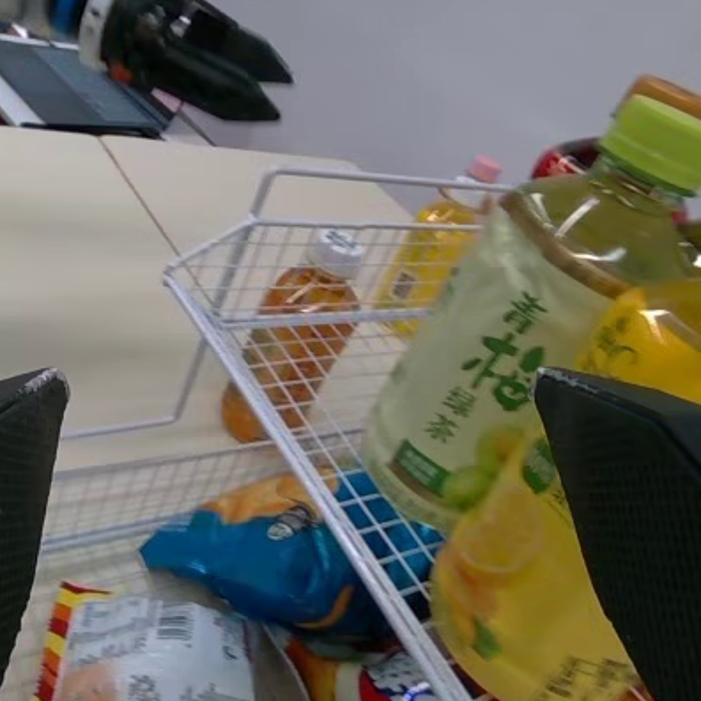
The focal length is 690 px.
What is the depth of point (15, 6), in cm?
35.7
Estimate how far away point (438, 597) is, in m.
0.22
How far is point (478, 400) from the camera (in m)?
0.22
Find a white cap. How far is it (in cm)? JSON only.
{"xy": [331, 252], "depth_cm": 40.1}
